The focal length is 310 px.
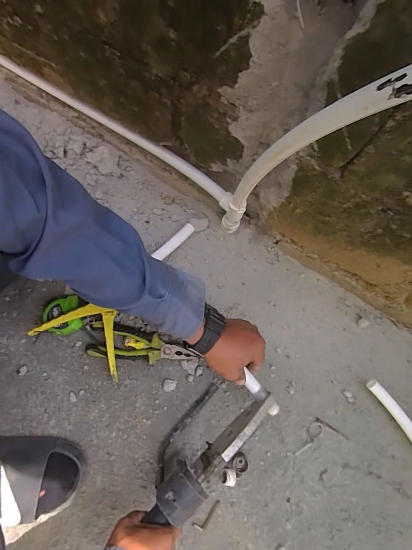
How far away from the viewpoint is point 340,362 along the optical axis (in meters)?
0.58

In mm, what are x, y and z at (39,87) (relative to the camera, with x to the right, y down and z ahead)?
(-303, -342, 559)

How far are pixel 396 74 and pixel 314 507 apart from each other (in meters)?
0.63

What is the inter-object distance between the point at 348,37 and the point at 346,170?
13.6 centimetres

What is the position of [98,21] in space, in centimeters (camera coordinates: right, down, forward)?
(-12.1, -28.3, 34.3)

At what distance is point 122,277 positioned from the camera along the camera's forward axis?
1.104 feet

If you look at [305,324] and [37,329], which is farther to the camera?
[305,324]

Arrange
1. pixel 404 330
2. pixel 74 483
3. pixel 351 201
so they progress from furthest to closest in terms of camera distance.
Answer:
pixel 404 330
pixel 74 483
pixel 351 201

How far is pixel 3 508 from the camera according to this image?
0.45m

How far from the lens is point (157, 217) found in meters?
0.63

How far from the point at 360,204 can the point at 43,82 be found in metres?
0.56

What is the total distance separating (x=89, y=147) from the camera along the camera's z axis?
60.9 cm

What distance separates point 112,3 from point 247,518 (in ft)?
2.43

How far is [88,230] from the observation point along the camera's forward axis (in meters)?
0.29

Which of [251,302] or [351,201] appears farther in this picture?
[251,302]

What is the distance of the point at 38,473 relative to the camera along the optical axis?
48.2 centimetres

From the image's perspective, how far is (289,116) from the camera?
36.0 centimetres

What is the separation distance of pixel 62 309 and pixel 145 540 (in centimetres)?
36.4

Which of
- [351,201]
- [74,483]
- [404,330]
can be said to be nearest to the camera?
[351,201]

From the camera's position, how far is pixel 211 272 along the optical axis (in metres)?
0.61

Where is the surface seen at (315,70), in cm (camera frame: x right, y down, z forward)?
(10.4, -19.6, 29.3)

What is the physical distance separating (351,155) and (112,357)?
469 mm
